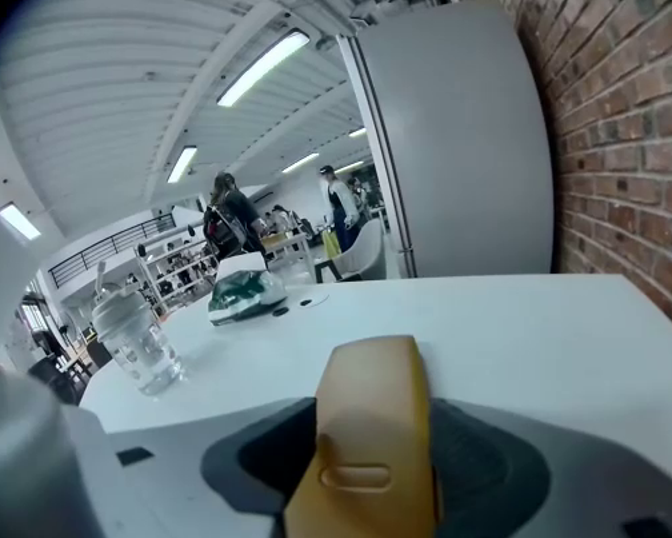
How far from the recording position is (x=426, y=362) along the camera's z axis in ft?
0.470

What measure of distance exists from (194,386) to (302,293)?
0.254 m

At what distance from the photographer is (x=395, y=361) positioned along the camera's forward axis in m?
0.118

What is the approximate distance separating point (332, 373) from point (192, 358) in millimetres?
310

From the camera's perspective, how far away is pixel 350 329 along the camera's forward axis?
0.232 metres

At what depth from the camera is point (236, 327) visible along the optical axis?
356 mm

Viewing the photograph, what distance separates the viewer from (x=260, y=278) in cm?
38.6

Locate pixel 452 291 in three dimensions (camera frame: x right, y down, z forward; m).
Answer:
(0.151, 0.027, 0.233)

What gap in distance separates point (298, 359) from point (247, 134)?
4440mm

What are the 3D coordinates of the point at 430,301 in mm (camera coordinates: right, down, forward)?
(117, 39, 231)

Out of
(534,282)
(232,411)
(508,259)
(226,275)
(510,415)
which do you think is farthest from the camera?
(508,259)

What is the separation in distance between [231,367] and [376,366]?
0.690 ft

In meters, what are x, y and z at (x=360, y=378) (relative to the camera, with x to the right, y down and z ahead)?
(0.013, 0.065, 0.108)

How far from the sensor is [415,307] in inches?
8.99

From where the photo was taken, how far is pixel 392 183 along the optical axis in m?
0.656

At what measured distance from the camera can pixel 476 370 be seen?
0.377 ft

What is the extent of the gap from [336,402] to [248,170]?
5669 millimetres

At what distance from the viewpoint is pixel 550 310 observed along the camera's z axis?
0.132 m

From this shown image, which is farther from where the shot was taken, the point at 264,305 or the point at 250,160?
the point at 250,160

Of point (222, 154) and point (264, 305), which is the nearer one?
point (264, 305)

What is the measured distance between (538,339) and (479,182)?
580 mm

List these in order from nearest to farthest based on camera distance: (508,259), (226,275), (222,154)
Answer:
1. (226,275)
2. (508,259)
3. (222,154)

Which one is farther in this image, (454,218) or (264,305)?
(454,218)
